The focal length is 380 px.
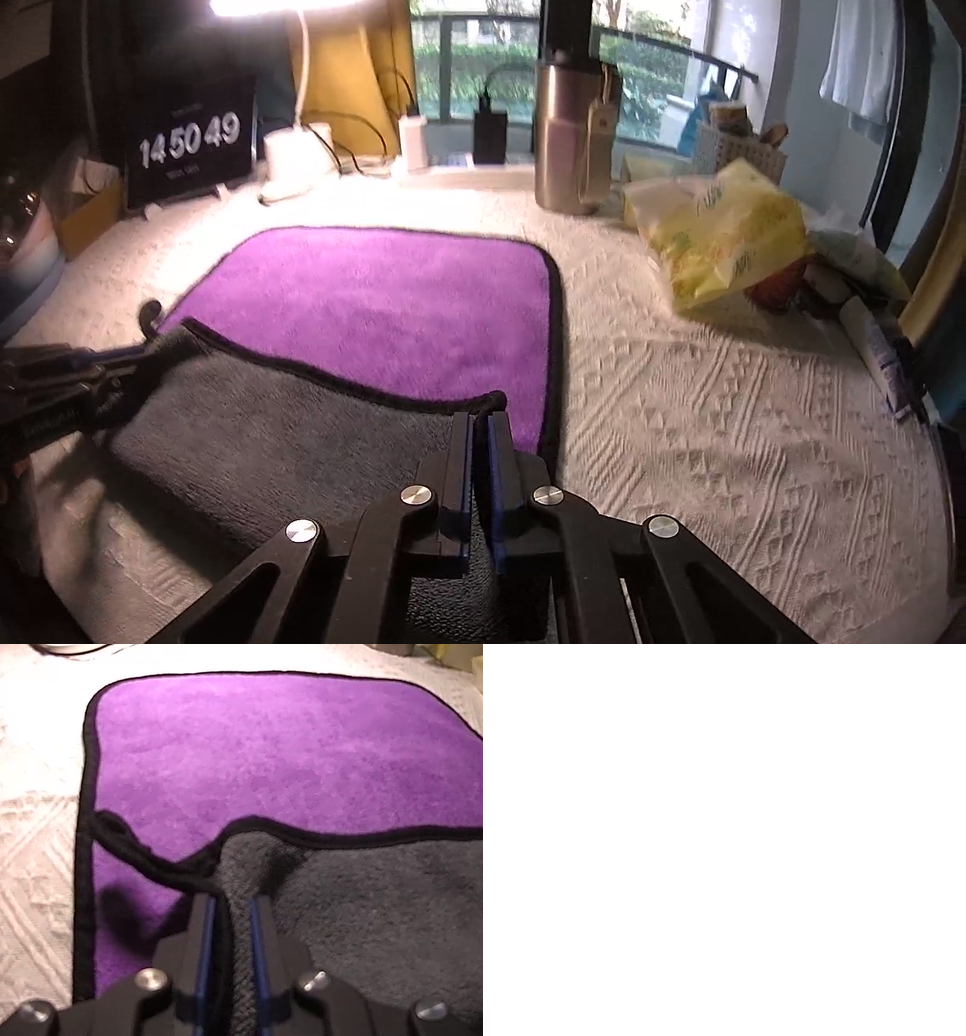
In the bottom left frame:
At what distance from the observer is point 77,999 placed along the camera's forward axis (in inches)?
4.55

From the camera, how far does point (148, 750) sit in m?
0.200

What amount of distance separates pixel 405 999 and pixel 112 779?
0.165m

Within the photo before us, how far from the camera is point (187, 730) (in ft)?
0.709

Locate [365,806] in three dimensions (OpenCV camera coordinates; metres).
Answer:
(0.065, -0.017, 0.192)

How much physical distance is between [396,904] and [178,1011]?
109 millimetres

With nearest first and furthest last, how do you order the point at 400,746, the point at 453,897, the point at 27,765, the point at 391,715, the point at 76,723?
1. the point at 453,897
2. the point at 27,765
3. the point at 76,723
4. the point at 400,746
5. the point at 391,715

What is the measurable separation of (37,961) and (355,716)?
0.799ft

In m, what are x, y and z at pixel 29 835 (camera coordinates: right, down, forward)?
(-0.099, -0.001, 0.158)

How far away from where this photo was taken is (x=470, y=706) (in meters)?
0.308

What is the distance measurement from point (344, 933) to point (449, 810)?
112 mm

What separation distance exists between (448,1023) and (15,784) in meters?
0.210

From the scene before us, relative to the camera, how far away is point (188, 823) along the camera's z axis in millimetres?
170

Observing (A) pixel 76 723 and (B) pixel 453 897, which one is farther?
(A) pixel 76 723

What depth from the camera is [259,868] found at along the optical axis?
0.142 m

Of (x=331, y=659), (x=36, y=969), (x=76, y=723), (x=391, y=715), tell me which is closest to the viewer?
(x=36, y=969)

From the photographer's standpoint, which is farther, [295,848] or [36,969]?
[295,848]

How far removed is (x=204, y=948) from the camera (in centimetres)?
9.2

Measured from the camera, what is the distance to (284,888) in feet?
0.484

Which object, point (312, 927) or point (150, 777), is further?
point (150, 777)

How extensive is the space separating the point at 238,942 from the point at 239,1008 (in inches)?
0.89

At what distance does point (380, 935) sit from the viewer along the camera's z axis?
0.464ft

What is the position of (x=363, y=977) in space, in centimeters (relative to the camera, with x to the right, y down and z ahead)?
(4.5, 5.1, 12.8)
